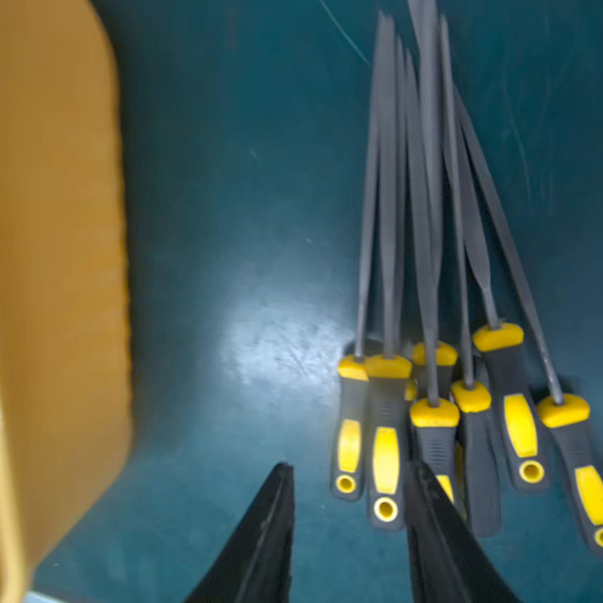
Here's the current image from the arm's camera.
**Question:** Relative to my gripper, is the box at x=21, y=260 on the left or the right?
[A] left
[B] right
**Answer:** [A] left

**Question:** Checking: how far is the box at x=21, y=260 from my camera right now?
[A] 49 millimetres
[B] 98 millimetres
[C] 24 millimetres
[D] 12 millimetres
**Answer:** [B] 98 millimetres

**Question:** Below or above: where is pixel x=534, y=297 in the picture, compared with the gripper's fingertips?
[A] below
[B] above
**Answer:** [B] above

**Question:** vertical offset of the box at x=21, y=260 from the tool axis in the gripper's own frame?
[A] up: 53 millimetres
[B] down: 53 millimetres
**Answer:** [A] up: 53 millimetres

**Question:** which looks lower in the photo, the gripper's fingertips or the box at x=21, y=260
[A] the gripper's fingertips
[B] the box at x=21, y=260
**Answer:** [A] the gripper's fingertips

